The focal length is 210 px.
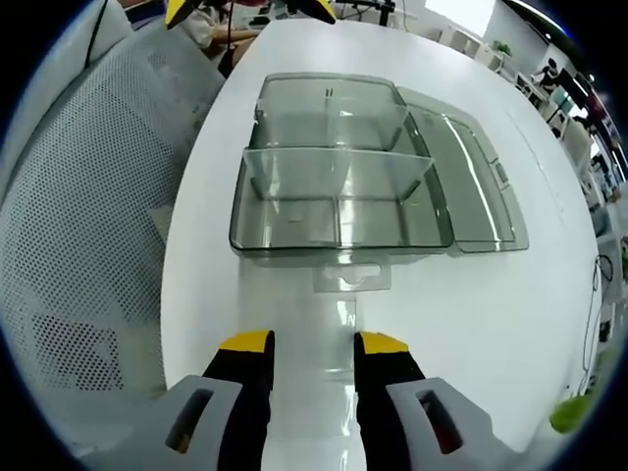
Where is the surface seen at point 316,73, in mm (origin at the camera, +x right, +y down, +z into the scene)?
(2, -149, 142)

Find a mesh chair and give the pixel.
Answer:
[89, 226]

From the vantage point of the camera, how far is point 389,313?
12.7cm

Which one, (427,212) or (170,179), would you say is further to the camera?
(170,179)

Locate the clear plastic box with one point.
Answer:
(295, 210)

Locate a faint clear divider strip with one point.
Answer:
(345, 325)

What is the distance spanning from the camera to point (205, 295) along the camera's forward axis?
128 mm

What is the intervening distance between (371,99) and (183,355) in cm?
27.1

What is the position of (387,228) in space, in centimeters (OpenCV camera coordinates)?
(5.2, -0.9, 14.4)

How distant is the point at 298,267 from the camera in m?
0.135

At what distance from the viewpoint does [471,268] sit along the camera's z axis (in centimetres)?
13.7

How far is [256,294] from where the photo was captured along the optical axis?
0.130 m

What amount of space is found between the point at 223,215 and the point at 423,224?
5.64 inches

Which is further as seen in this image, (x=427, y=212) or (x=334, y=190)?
(x=334, y=190)

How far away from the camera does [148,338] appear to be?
0.410ft

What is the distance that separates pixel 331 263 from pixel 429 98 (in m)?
0.203

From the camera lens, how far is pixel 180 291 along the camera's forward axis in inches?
5.01

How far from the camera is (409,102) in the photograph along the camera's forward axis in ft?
0.511

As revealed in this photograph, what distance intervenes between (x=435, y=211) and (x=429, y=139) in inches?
3.22
